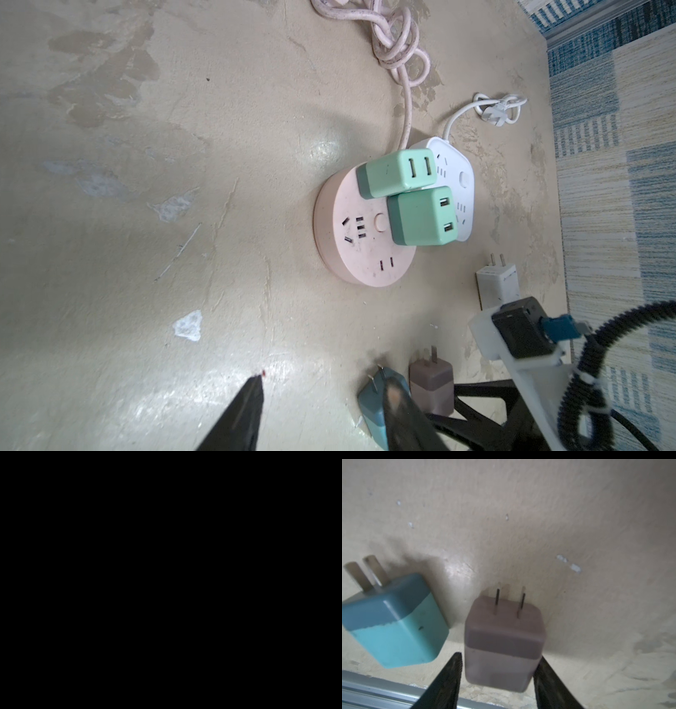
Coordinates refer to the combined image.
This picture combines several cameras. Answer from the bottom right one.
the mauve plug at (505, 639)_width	3.9cm.
